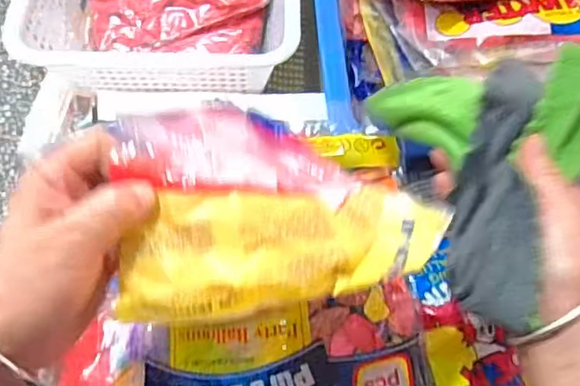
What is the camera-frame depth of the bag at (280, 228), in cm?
32.1
